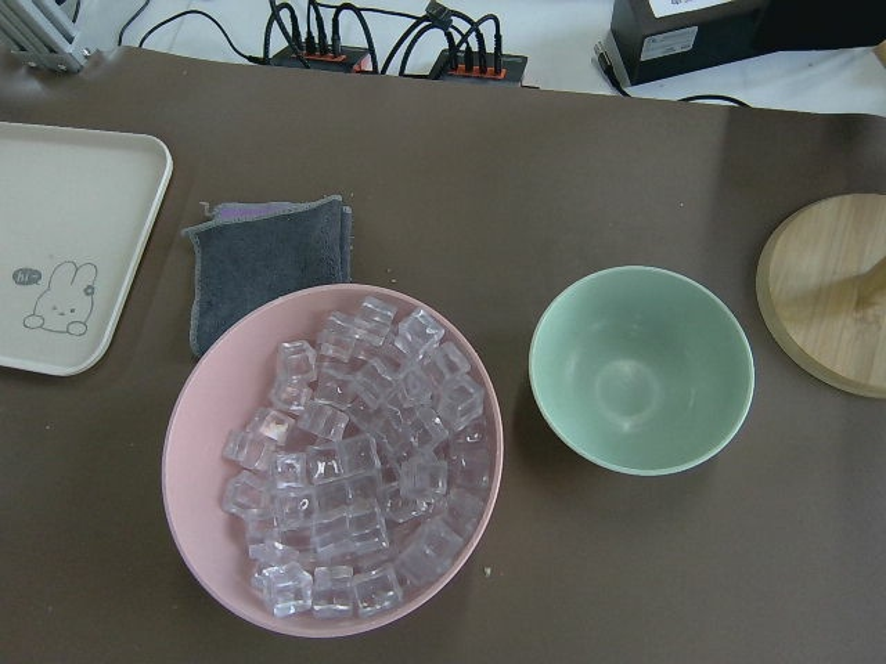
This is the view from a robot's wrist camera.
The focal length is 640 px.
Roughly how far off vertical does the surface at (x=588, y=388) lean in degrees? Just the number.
72

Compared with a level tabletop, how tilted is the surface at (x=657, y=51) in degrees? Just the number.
88

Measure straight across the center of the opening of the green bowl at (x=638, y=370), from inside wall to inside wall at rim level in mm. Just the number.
124

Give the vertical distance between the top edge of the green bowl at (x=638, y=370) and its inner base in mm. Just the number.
46

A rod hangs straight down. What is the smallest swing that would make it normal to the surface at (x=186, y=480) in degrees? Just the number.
77

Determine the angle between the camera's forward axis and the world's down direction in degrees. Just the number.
20

